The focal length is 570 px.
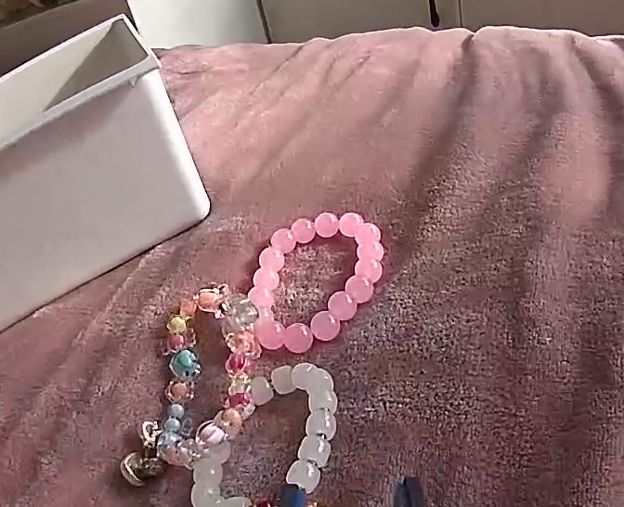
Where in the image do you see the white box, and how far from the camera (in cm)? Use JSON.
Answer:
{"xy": [27, 227], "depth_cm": 27.0}

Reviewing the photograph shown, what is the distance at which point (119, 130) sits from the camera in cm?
26.6

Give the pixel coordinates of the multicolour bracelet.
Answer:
(203, 376)

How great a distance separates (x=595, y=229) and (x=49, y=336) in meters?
0.26

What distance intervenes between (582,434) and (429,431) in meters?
0.05

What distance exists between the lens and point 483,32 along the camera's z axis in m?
0.44

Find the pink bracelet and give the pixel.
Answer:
(319, 283)

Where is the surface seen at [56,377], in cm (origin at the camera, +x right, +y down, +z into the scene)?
(-12.1, 5.4, 24.6)

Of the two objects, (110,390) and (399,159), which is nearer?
(110,390)

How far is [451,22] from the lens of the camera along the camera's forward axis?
0.89 metres

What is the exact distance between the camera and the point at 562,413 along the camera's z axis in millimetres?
165

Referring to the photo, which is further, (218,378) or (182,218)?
(182,218)

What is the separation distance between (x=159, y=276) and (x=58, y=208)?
0.07 metres

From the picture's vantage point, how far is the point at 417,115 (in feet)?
1.11

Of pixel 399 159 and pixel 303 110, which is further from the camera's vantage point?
pixel 303 110

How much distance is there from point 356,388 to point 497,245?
0.09 metres

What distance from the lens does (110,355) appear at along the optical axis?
247 millimetres

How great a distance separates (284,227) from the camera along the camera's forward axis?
11.33 inches

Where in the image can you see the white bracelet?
(278, 450)

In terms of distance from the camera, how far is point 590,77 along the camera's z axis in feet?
1.08

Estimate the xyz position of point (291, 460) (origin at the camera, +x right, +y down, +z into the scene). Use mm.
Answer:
(-8, 70, 185)
